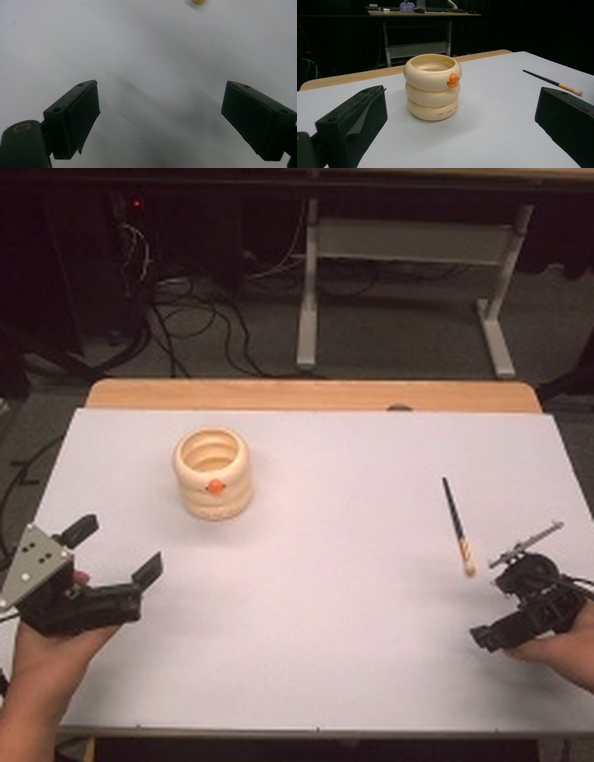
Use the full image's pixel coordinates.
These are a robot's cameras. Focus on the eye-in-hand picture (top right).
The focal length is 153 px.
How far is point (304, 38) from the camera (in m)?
1.435
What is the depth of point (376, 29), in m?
1.663
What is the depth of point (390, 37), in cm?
163.5
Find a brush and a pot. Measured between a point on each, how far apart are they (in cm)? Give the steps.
Brush: pixel (553, 83), depth ≈ 42.4 cm
Pot: pixel (433, 87), depth ≈ 23.6 cm
Difference across the image ≈ 32.1 cm
Depth difference = 42.4 − 23.6 = 18.8 cm
Straight-line distance = √(difference across the image² + depth difference²) = √(32.1² + 18.8²) = 37.2 cm
